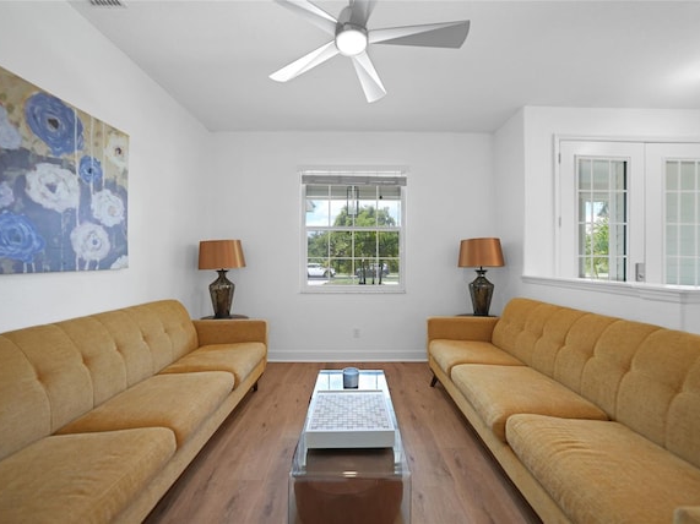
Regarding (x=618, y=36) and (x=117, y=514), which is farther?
(x=618, y=36)

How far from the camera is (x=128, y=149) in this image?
2.71 meters

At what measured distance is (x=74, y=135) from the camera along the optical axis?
2.15 metres

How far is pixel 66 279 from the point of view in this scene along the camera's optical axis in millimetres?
2130

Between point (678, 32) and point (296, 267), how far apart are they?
3.78 meters

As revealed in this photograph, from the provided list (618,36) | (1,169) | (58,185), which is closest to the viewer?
(1,169)

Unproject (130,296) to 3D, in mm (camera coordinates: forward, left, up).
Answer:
(2759, 1683, -269)

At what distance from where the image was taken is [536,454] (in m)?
1.47

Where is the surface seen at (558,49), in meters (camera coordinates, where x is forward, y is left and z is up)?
(2.58, -1.52, 1.55)

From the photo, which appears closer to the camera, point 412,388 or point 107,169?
point 107,169

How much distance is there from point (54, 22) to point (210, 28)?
84 cm

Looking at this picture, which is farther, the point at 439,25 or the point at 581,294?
the point at 581,294

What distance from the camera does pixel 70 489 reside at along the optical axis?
45.9 inches

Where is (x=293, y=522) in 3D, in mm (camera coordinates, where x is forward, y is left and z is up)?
(1437, 227, -1050)

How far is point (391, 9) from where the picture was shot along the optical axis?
216 centimetres

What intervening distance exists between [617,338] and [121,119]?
3557mm

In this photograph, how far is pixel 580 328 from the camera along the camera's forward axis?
7.35 feet

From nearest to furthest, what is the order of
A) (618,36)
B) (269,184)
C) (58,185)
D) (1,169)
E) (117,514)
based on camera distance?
1. (117,514)
2. (1,169)
3. (58,185)
4. (618,36)
5. (269,184)

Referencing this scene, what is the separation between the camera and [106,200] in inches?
95.7

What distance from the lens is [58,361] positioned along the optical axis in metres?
1.73

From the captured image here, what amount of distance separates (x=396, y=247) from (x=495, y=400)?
103 inches

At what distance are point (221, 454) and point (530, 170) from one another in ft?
11.8

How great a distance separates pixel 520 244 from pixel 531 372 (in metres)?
1.61
